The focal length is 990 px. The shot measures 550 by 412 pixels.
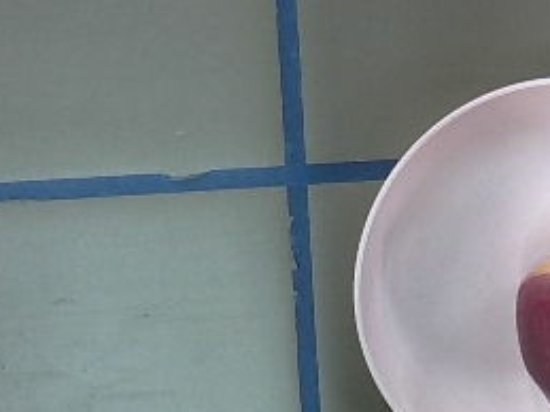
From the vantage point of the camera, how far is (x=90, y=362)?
492 mm

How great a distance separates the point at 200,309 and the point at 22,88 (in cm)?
13.3

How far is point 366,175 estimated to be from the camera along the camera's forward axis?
481 mm

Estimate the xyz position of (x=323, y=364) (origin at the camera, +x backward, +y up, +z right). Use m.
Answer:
(-0.489, -0.079, 0.024)

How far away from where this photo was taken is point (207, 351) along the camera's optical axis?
49.0 cm

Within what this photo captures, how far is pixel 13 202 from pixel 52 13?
0.090m

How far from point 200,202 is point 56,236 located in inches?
2.81

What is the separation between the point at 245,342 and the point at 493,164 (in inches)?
5.86

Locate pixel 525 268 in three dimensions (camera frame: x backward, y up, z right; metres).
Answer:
(-0.479, -0.030, 0.122)

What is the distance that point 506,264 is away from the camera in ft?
1.570

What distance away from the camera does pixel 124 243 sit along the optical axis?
487 mm

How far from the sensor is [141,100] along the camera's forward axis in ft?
1.577

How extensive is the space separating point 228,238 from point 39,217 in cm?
9.1

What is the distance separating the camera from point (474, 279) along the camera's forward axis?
0.479 metres

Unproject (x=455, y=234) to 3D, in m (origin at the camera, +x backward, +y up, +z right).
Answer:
(-0.477, -0.014, 0.087)

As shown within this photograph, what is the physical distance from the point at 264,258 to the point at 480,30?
0.490 ft

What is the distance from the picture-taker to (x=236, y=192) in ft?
1.585

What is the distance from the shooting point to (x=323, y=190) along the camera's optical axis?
1.580 ft
